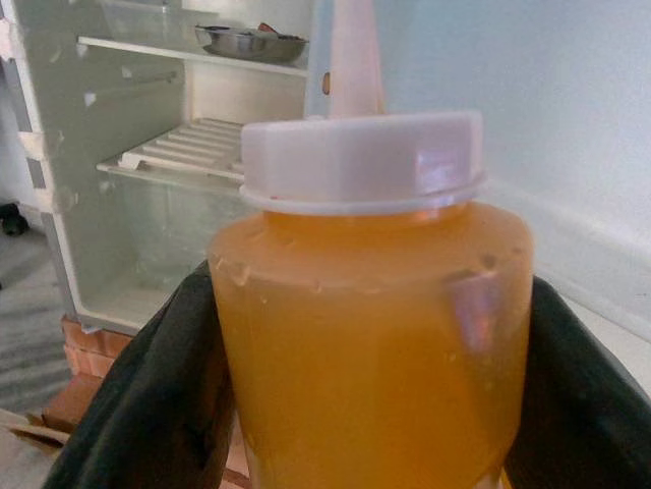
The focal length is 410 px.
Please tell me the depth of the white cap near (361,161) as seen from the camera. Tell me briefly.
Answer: It's 57 millimeters away.
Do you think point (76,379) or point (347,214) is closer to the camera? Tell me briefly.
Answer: Going with point (347,214).
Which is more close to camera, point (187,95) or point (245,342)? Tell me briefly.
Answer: Should be point (245,342).
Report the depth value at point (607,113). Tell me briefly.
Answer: 201 millimeters from the camera.
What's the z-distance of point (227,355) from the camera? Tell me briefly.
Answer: About 68 millimeters.
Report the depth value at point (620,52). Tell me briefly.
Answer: It's roughly 192 millimeters from the lens.
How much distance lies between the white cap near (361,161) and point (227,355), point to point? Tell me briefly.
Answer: About 38 millimeters apart.
